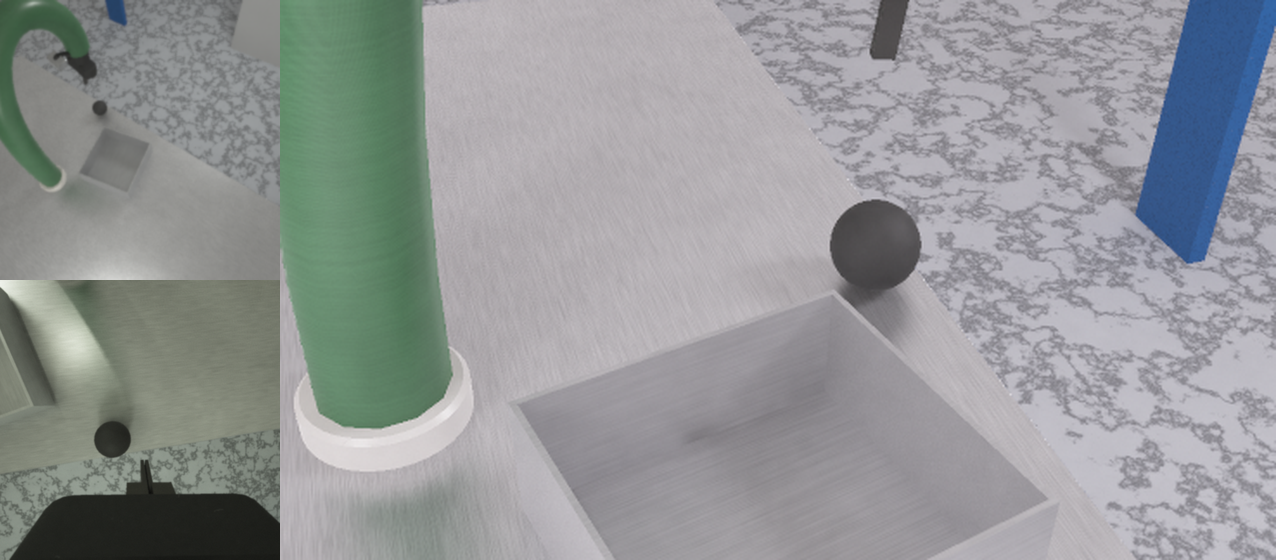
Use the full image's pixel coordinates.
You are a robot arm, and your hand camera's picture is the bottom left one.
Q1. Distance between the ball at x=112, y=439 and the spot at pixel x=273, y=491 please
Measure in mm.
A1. I'd say 1604 millimetres.

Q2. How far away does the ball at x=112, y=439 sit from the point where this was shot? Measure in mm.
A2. 240 millimetres.

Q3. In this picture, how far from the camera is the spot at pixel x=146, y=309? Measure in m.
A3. 0.283 metres, roughly.

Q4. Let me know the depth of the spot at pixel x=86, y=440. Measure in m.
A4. Looks like 0.292 metres.

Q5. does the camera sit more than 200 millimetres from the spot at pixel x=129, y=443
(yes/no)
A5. Yes

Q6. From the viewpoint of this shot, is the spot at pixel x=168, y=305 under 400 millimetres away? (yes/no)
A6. Yes

